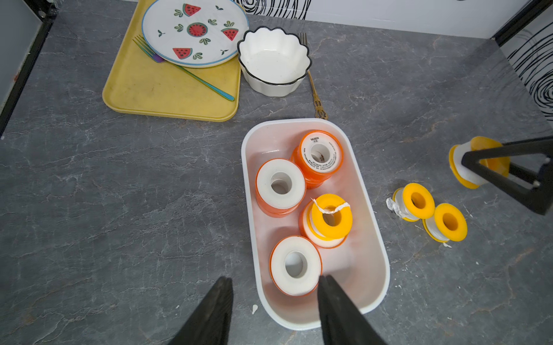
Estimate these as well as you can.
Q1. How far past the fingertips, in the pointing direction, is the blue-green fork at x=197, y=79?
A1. 34.1 cm in the pointing direction.

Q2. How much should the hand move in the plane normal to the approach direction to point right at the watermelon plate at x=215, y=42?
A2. Shift 12.0 cm to the left and 13.5 cm up.

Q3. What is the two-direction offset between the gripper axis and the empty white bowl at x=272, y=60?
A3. To center the empty white bowl at x=272, y=60 on the tool axis, the gripper moves 0.5 cm to the left and 10.5 cm up.

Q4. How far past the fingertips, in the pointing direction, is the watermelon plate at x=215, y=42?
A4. 40.5 cm in the pointing direction.

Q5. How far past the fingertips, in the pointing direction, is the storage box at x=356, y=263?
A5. 13.6 cm in the pointing direction.

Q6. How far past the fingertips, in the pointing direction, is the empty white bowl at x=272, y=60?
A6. 40.1 cm in the pointing direction.

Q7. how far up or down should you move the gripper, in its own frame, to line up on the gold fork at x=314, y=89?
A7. The TCP, moving up or down in the end effector's frame to center on the gold fork at x=314, y=89, needs to go 5.3 cm up.

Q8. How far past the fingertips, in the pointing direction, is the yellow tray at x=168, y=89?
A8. 31.8 cm in the pointing direction.

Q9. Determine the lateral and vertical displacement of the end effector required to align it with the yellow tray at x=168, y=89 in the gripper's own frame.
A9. The in-plane displacement from the gripper axis to the yellow tray at x=168, y=89 amounts to 19.4 cm to the left and 5.7 cm up.

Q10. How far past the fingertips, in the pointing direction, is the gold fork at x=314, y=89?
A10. 37.1 cm in the pointing direction.

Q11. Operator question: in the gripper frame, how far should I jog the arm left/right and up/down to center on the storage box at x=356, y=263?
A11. The sideways and vertical offset from the gripper's axis to the storage box at x=356, y=263 is 12.0 cm to the right and 15.0 cm down.

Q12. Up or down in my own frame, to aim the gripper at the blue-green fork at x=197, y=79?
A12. In the tool frame, the vertical direction toward the blue-green fork at x=197, y=79 is up.

